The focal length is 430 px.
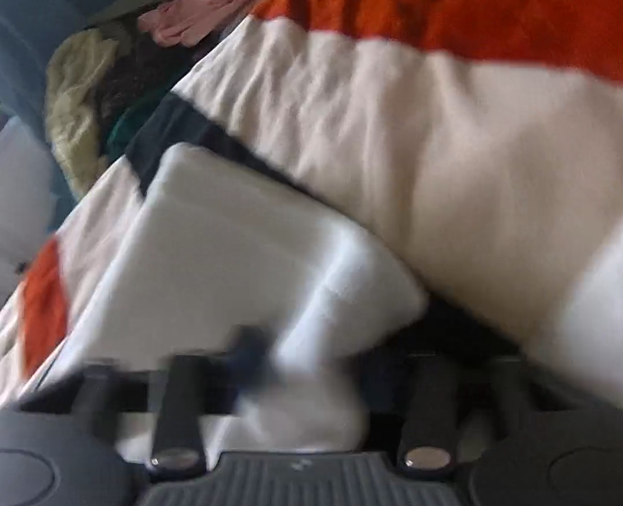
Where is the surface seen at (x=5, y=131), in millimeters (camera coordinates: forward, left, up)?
(1189, 1069, 412)

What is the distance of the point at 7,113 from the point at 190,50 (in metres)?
0.829

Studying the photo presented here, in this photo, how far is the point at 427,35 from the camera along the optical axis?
0.814 ft

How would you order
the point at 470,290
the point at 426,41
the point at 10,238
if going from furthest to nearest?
the point at 10,238, the point at 426,41, the point at 470,290

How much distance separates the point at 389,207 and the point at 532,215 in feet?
0.225

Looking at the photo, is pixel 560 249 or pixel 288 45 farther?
pixel 288 45

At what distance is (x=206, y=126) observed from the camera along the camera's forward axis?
35.4cm

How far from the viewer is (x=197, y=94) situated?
0.397 meters

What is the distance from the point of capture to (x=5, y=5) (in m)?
0.978

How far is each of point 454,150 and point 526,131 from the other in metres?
0.036

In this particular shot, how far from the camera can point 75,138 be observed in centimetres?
99.6

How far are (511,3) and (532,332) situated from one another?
0.206m

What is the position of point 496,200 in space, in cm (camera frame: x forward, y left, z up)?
(15.7, -7.2, 2.0)

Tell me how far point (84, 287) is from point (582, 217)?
367mm

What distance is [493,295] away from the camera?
138 mm

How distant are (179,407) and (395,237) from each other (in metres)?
0.130

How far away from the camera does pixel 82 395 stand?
0.244ft

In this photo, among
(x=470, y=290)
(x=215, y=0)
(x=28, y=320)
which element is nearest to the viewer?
(x=470, y=290)

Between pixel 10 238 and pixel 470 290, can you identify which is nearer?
pixel 470 290

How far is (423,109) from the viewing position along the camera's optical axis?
215 mm

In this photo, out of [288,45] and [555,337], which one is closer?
[555,337]

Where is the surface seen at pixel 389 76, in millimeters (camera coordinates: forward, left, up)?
(248, -48, 108)

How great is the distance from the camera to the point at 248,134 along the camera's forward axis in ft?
1.033
